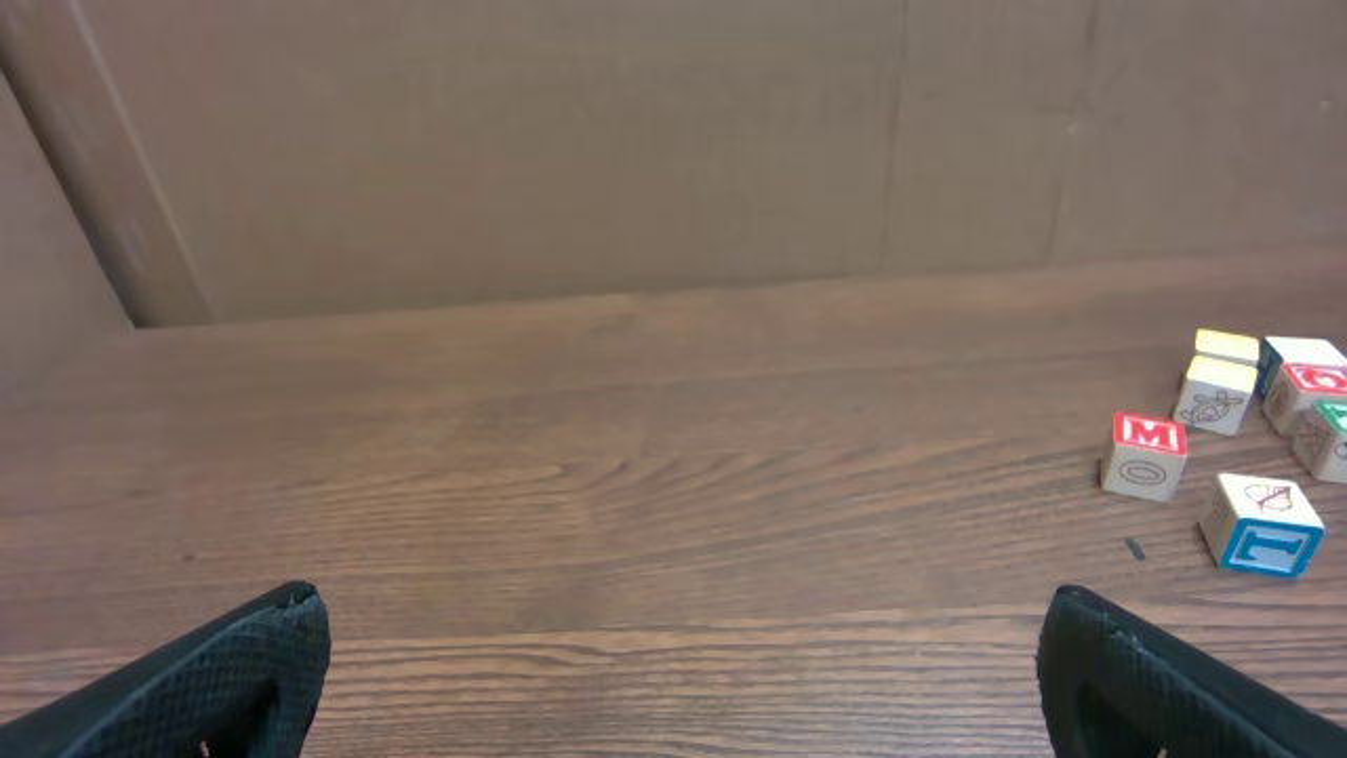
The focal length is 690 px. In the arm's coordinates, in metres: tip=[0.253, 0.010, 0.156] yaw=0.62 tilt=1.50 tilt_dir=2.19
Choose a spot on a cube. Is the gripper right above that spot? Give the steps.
Cube: at (1217, 380)
Spot straight below the gripper: below the picture
Gap right in the picture ≈ 0.293 m
Gap up in the picture ≈ 0.259 m
Picture right, in the arm's axes = (cos(yaw), sin(yaw)) = (cos(0.62), sin(0.62)) = (0.814, 0.581)
Picture up, in the arm's axes = (-sin(yaw), cos(yaw)) = (-0.581, 0.814)
Move = gap right × picture right + gap up × picture up = 0.293 × (0.814, 0.581) + 0.259 × (-0.581, 0.814) = (0.088, 0.381) m
New position = tip + move = (0.253, 0.010) + (0.088, 0.381) = (0.341, 0.391) m
Length of the move = √(0.088² + 0.381²) = 0.391 m
Lined up (within 0.02 m)? 0.391 ≥ 0.02, so no
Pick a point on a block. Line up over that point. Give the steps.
Block: at (1259, 525)
Spot straight below the gripper: below the picture
Gap right in the picture ≈ 0.239 m
Gap up in the picture ≈ 0.151 m
Picture right, in the arm's axes = (cos(yaw), sin(yaw)) = (cos(0.62), sin(0.62)) = (0.814, 0.581)
Picture up, in the arm's axes = (-sin(yaw), cos(yaw)) = (-0.581, 0.814)
Move = gap right × picture right + gap up × picture up = 0.239 × (0.814, 0.581) + 0.151 × (-0.581, 0.814) = (0.107, 0.262) m
New position = tip + move = (0.253, 0.010) + (0.107, 0.262) = (0.360, 0.272) m
Length of the move = √(0.107² + 0.262²) = 0.283 m
Lined up before the move (within 0.02 m)? 0.283 ≥ 0.02, so no
